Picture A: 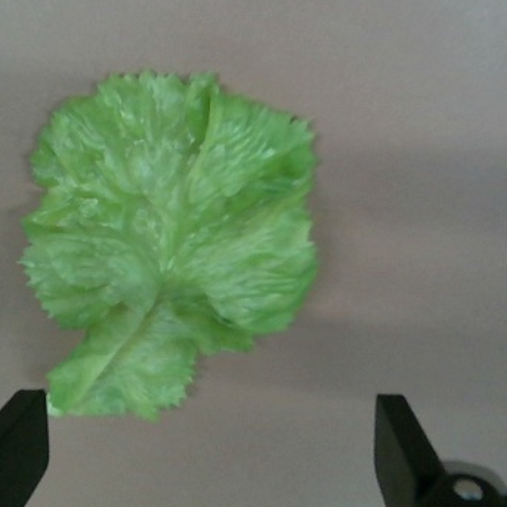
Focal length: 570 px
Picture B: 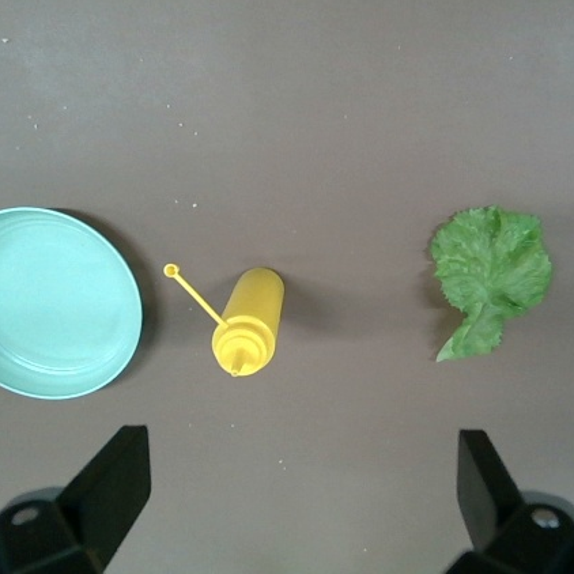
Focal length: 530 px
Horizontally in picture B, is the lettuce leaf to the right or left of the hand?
Right.
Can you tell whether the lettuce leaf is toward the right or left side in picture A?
Left.
